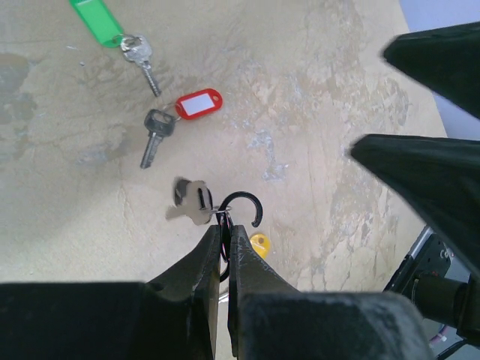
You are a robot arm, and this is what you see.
What depth does the camera see the green-tagged key seen at (94, 11) at? No need to be exact.

about 0.22 m

Before I do anything, I need to know how wide the red-tagged key seen at (199, 104) is. No need to be exact.

about 0.02 m

What's the distance between the red-tagged key seen at (199, 104) and the black-tagged silver key seen at (159, 123)? No need to be exact.

about 0.04 m

